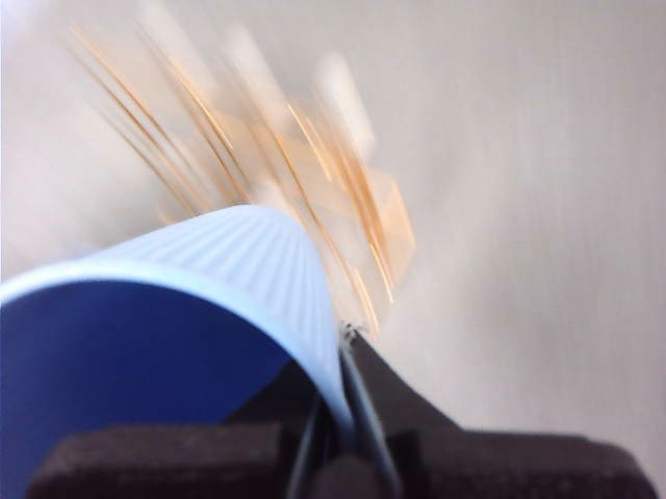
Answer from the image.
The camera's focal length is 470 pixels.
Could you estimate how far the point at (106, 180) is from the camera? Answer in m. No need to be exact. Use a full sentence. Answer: The depth of the point at (106, 180) is 0.56m.
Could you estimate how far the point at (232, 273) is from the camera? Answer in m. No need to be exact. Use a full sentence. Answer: The depth of the point at (232, 273) is 0.11m.
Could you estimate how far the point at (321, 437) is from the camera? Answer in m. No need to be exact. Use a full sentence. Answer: The depth of the point at (321, 437) is 0.10m.
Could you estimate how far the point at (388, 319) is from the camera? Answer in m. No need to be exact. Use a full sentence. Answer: The depth of the point at (388, 319) is 0.43m.
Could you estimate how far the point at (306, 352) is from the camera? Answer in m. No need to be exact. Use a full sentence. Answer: The depth of the point at (306, 352) is 0.10m.
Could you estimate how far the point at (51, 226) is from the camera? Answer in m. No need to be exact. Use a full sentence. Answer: The depth of the point at (51, 226) is 0.55m.
